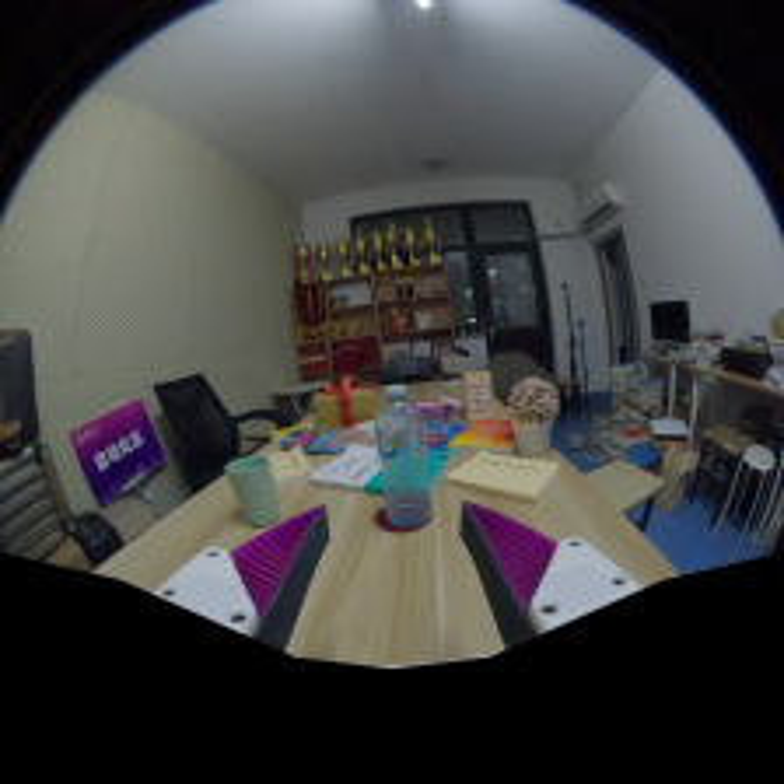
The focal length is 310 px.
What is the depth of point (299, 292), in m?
3.29
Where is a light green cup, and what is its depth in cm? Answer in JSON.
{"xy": [250, 481], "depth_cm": 43.8}
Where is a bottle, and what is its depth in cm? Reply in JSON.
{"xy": [400, 432], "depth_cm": 40.4}
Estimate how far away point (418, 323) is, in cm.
334.4
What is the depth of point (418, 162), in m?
2.71
